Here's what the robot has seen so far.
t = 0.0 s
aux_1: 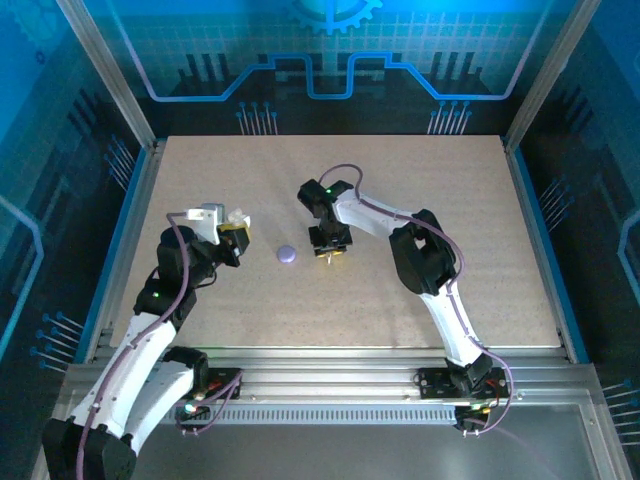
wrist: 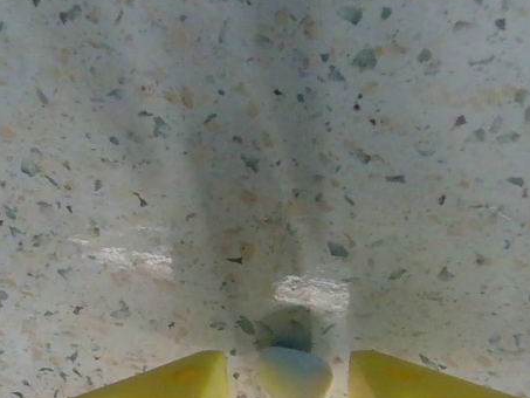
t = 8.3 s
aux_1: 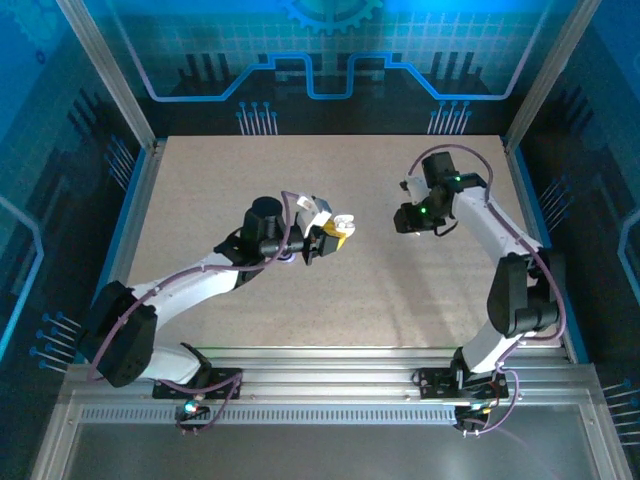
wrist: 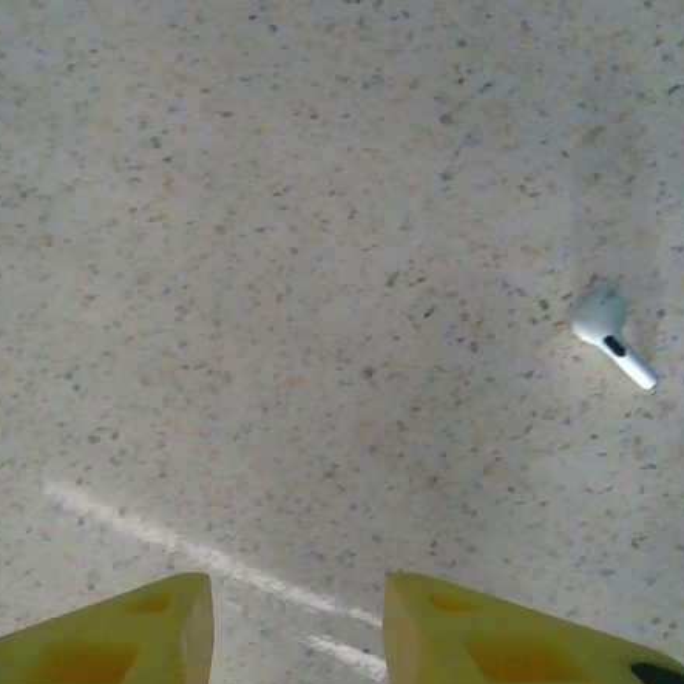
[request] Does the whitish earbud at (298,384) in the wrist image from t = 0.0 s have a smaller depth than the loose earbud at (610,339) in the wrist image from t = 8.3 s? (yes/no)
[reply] Yes.
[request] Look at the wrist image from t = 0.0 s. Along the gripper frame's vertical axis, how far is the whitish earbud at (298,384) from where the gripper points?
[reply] Down by 0.1 centimeters.
